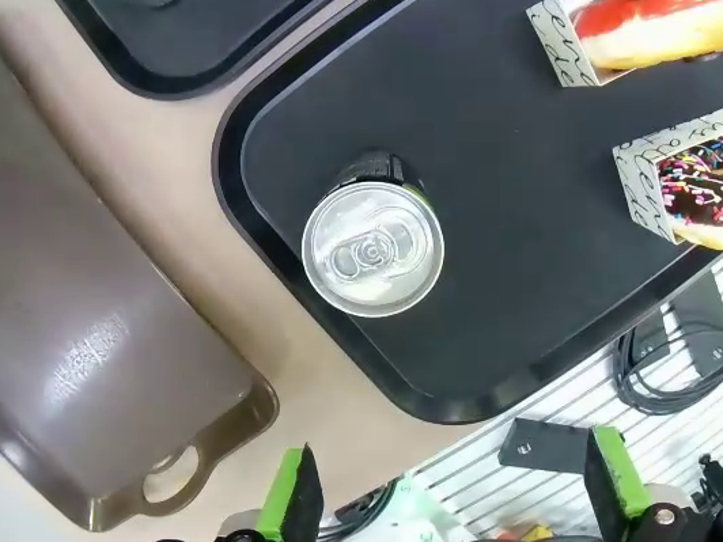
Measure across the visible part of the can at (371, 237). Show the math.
Actual span ≈ 5.1 cm
Edges: (328, 194), (427, 293)
Apparent span = √((427 − 328)² + (293 − 194)²) = 140 px
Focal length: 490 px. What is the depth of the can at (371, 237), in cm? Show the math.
Distance = focal length × actual span ÷ apparent span = 490 × 5.1 ÷ 140 = 17.9 cm
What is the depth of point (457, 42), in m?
0.25
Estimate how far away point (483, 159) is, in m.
0.28
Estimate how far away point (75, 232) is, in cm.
27.4
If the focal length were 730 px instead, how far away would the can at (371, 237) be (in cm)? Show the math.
Distance = focal length × actual span ÷ apparent span = 730 × 5.1 ÷ 140 = 26.6 cm
